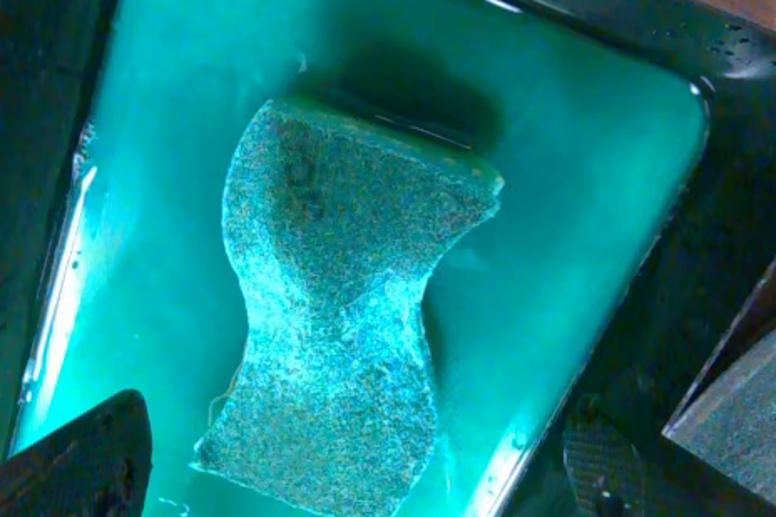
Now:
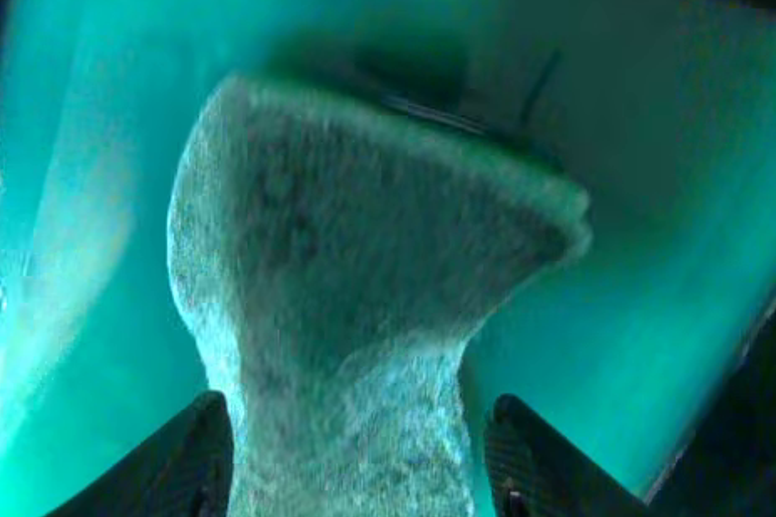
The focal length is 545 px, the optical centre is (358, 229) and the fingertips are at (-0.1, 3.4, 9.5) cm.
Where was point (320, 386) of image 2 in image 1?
[325, 305]
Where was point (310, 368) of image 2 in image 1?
[318, 293]
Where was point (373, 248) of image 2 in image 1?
[360, 213]
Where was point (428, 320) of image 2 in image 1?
[398, 261]
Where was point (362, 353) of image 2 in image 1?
[353, 283]
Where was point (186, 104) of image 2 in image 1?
[231, 116]
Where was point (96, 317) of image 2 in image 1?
[160, 257]
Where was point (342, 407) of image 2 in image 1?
[340, 320]
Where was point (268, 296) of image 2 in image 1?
[291, 246]
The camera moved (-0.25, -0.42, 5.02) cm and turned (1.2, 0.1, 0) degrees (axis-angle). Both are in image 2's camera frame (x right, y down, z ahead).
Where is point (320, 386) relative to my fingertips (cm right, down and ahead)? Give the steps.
Same point in image 1: (325, 305)
Lens distortion: small
Without the rotation = (325, 305) rotated by (-1.2, -0.1, 0) degrees = (324, 317)
Parallax in y = 317 - 386 = -69 px
Pixels from centre = 317 - 229 = 88 px
Depth = (focal length * move down - pixels from centre * move ahead) / parallax = (545 * (-0.42) - 88 * 5.02) / (-69) = (-228.9 - 441.76) / (-69) = -670.66 / (-69) = 9.7 cm
Right of the camera = (x - centre x) * depth / focal length = (320 - 358) * 9.7 / 545 = -0.7 cm
Down from the camera = (y - centre y) * depth / focal length = (386 - 229) * 9.7 / 545 = 2.8 cm
From the fingertips = (right, down, depth) - fingertips = (-0.7, 2.8, 9.7) - (-0.1, 3.4, 9.5) = (-0.6, -0.6, 0.2) cm
Between the fingers? yes
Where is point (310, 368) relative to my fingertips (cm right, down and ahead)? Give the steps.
Same point in image 1: (318, 293)
Lens distortion: small
Without the rotation = (318, 293) rotated by (-1.2, -0.1, 0) degrees = (317, 305)
Parallax in y = 305 - 368 = -63 px
Pixels from centre = 305 - 229 = 76 px
Depth = (focal length * move down - pixels from centre * move ahead) / parallax = (545 * (-0.42) - 76 * 5.02) / (-63) = (-228.9 - 381.52) / (-63) = -610.42 / (-63) = 9.7 cm
Right of the camera = (x - centre x) * depth / focal length = (310 - 358) * 9.7 / 545 = -0.9 cm
Down from the camera = (y - centre y) * depth / focal length = (368 - 229) * 9.7 / 545 = 2.5 cm
From the fingertips = (right, down, depth) - fingertips = (-0.9, 2.5, 9.7) - (-0.1, 3.4, 9.5) = (-0.8, -0.9, 0.2) cm
Between the fingers? maybe
